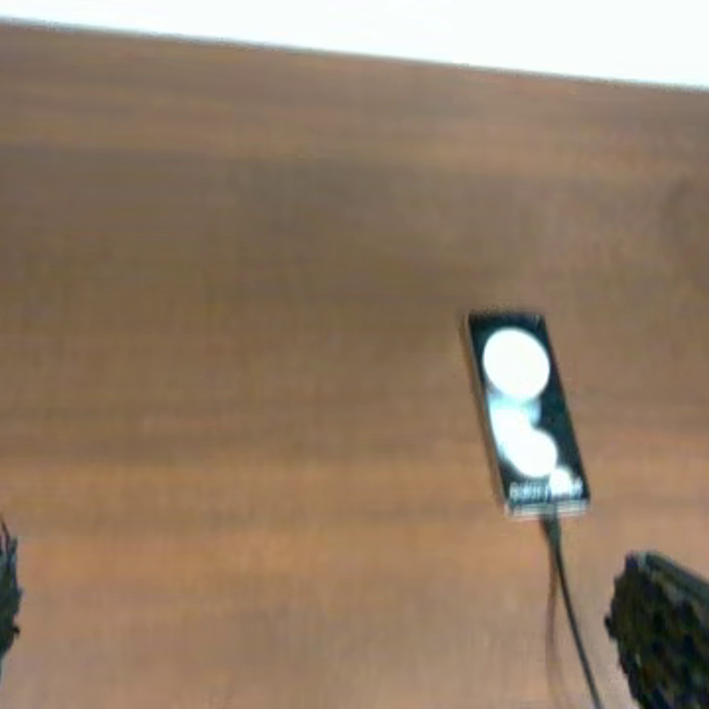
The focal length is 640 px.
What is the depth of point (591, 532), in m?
0.48
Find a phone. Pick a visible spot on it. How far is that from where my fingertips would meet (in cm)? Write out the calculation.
Where the fingertips would meet: pixel (321, 581), depth ≈ 9.5 cm
Phone: pixel (520, 400), depth ≈ 51.0 cm
Forward = object depth - fingertip depth = 51.0 - 9.5 = 41.5 cm
Right of the fingertips ≈ 15.4 cm
Down from the fingertips ≈ 0.2 cm
Total distance = sqrt(forward^2 + right^2 + down^2) = sqrt(41.5^2 + 15.4^2 + 0.2^2) = 44.3 cm
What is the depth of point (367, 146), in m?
0.60
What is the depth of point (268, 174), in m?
0.57
